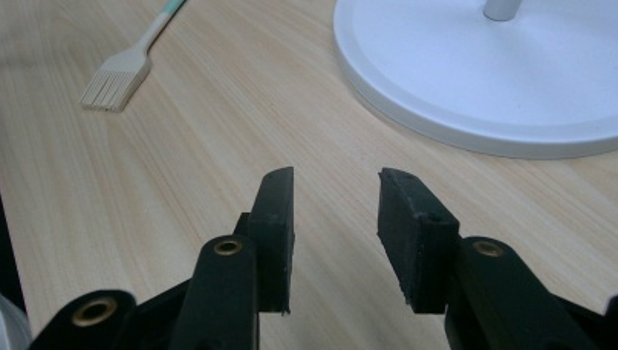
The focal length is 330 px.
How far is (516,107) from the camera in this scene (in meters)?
0.17

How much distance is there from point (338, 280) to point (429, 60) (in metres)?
0.14

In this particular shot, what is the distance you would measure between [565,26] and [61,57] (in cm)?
34.2

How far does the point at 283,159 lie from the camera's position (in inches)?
6.99

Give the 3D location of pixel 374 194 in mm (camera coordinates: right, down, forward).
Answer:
(31, 10, 161)

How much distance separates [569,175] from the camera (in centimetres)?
15.7

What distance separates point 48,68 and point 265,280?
266 millimetres

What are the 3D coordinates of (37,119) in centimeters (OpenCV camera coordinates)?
(-17.5, -3.6, 21.3)

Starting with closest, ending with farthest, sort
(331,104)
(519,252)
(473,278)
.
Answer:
(473,278) → (519,252) → (331,104)

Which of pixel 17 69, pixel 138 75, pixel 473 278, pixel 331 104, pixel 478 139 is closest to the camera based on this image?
pixel 473 278

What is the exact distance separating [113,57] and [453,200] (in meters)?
0.24

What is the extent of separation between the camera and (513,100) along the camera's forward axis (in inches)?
6.70

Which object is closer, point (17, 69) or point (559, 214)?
point (559, 214)

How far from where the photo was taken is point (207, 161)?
18.2cm

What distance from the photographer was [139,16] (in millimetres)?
266

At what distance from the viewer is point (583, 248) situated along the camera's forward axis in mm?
139

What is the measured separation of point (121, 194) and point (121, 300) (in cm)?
13.3

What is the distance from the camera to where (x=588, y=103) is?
16.4cm

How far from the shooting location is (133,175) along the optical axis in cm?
18.2

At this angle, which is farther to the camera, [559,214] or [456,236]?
[559,214]

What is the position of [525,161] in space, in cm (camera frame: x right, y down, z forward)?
(10.6, -0.7, 16.3)

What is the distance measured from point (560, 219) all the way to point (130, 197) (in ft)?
0.68

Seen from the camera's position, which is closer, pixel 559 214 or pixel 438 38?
pixel 559 214
